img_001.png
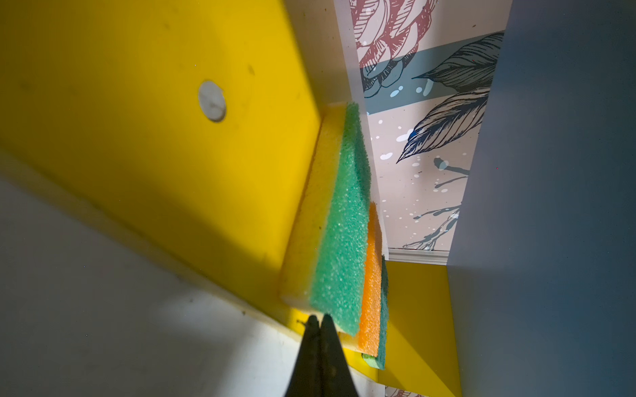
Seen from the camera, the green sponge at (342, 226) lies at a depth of 11 cm.
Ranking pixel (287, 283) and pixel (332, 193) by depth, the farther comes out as pixel (332, 193).
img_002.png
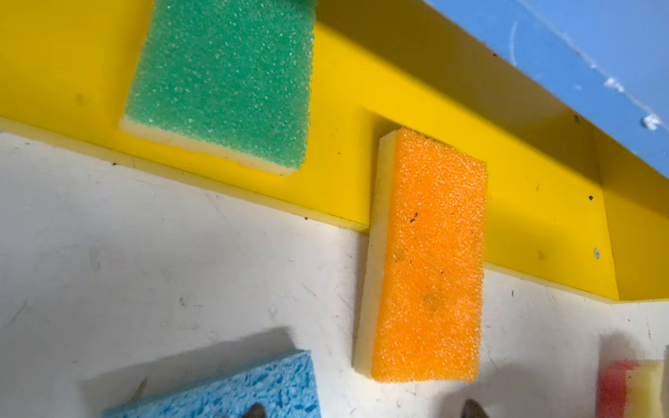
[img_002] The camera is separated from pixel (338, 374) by 19 cm.
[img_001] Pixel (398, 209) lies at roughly 67 cm from the camera.
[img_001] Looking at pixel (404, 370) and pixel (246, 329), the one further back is pixel (404, 370).
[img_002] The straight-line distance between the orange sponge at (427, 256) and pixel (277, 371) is 9 cm.
